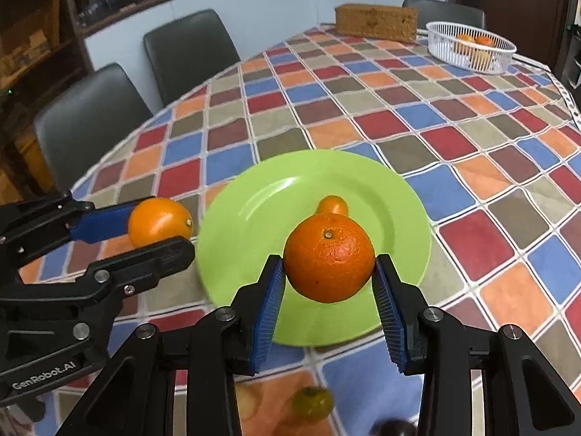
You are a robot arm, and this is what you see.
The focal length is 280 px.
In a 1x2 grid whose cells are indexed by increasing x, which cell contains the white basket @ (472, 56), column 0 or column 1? column 1
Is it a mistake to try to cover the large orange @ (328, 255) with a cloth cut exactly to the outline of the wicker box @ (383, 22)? no
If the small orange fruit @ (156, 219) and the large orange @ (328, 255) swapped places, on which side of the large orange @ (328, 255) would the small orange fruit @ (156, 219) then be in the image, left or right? right
